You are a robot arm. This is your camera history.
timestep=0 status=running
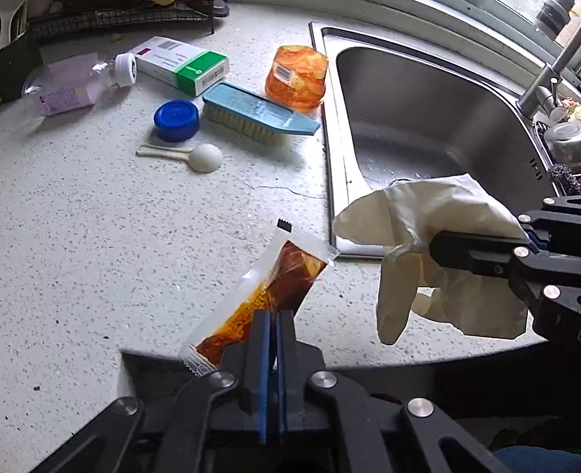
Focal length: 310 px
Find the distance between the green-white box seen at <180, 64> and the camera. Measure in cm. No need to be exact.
About 29 centimeters from the camera.
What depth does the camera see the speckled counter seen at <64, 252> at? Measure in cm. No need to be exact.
Somewhere near 21 centimeters.
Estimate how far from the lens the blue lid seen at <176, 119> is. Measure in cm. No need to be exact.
Looks like 26 centimeters.
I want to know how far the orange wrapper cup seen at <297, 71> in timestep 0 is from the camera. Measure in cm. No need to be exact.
Estimated at 27 centimeters.
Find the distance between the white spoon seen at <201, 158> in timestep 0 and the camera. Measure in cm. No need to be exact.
Somewhere near 26 centimeters.
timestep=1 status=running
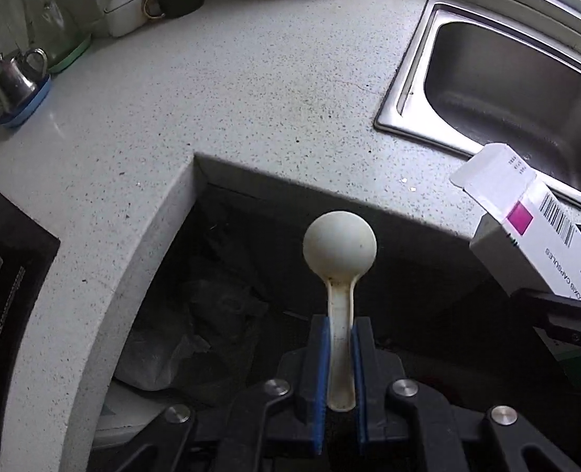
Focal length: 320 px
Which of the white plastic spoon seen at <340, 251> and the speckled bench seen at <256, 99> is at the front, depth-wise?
The white plastic spoon, by the look of it.
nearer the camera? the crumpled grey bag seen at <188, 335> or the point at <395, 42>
Should be the point at <395, 42>.
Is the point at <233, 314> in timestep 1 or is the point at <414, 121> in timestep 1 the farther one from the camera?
The point at <233, 314> in timestep 1 is farther.
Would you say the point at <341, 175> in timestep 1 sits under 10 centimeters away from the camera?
No
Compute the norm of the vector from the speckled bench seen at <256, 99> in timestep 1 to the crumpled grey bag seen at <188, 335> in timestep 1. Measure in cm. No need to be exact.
My estimate is 51 centimeters.
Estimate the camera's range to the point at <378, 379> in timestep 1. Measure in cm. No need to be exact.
8 centimeters or so.
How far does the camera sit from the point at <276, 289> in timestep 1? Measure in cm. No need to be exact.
77 centimeters or so.
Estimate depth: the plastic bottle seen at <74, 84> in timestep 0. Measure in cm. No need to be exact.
The plastic bottle seen at <74, 84> in timestep 0 sits about 24 centimeters away.
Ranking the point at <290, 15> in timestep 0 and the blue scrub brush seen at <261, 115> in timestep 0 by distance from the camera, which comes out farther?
That would be the point at <290, 15> in timestep 0.
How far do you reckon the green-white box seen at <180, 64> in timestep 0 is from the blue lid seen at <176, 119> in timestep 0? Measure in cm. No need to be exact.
They're about 9 centimeters apart.
